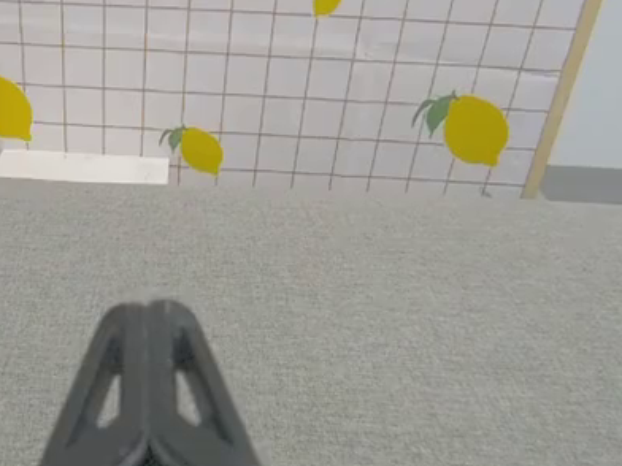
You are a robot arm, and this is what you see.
depth of pixel (145,27) ... 91.0 cm.
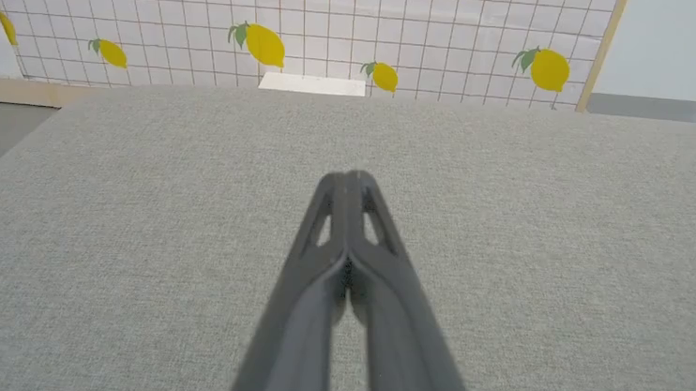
depth of pixel (451,170) ... 36.6 cm.
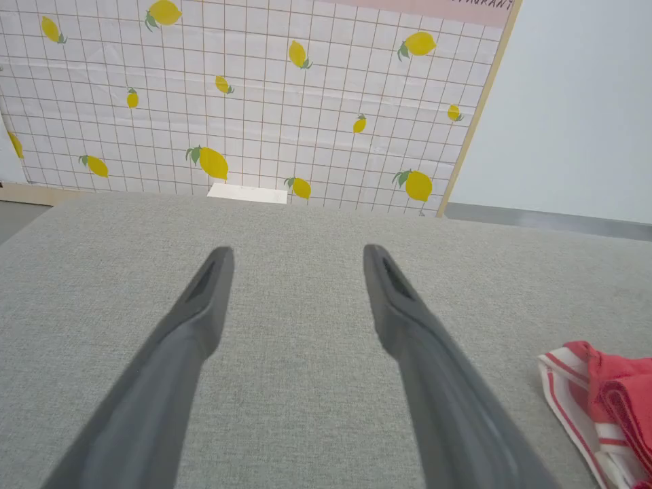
depth of pixel (564,32) ... 95.7 cm.
